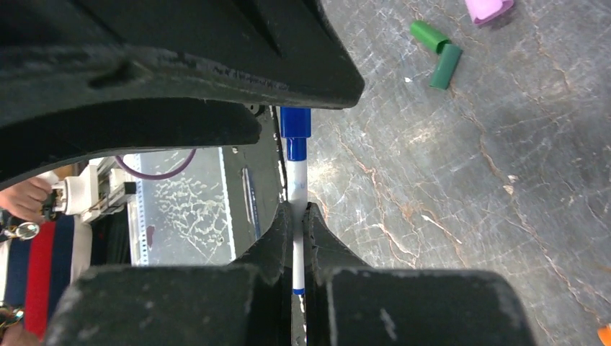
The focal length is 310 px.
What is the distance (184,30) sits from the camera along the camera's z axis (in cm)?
6.1

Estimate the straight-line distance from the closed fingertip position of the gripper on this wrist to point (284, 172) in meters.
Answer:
0.210

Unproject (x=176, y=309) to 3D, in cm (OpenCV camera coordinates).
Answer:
(-1.3, 1.4, 3.2)

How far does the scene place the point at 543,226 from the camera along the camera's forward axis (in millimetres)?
187

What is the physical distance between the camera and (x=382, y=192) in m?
0.267

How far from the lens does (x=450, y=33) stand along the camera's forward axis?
22.6cm

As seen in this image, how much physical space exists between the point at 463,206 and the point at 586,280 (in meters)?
0.074

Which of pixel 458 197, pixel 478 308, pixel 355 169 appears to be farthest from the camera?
pixel 355 169

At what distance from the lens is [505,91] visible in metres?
0.201

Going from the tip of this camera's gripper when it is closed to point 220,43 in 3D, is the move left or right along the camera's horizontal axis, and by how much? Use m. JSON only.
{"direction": "left", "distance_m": 0.017}

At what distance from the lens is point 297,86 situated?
85 millimetres

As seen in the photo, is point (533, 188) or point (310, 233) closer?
point (310, 233)

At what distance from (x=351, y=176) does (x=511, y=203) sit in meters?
0.127

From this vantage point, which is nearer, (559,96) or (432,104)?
(559,96)

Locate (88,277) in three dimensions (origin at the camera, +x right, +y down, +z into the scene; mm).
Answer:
(-24, 12, 34)

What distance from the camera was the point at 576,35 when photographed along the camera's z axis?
17.7cm

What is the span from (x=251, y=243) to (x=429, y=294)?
1.234ft

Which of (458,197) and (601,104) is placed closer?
(601,104)

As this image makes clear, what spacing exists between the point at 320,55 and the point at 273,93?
2.4 centimetres

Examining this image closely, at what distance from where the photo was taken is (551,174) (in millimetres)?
185

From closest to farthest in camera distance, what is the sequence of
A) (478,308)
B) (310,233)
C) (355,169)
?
(478,308)
(310,233)
(355,169)

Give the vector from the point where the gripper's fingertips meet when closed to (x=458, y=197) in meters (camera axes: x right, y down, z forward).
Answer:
(0.112, 0.000, 0.073)

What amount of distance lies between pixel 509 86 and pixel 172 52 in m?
0.216

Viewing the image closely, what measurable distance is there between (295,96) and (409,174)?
0.186m

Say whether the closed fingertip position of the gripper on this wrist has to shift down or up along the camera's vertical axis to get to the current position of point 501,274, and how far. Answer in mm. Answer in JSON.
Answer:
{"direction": "down", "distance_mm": 49}

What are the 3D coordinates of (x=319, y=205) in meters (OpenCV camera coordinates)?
(0.016, 0.032, 0.317)

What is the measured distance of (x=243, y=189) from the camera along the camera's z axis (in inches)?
15.97
